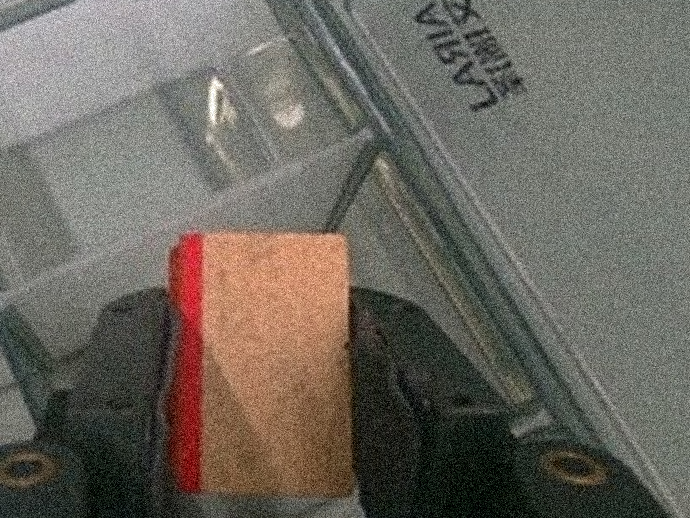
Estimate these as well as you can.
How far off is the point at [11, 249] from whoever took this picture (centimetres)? Roughly 13.9 cm.
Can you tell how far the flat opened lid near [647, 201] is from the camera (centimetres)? It's about 16.7 cm away.
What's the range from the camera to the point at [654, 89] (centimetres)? Its depth is about 17.8 cm.
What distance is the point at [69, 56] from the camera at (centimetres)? 13.1 cm, roughly.
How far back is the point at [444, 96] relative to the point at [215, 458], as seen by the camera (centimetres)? 7.6 cm, approximately.
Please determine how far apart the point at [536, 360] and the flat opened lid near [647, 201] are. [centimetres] Estimated: 7.4 cm.
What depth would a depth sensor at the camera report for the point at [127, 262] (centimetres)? I'd estimate 10.5 cm.
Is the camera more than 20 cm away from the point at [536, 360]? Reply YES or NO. NO
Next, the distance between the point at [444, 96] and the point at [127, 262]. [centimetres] Straight line: 8.0 cm.
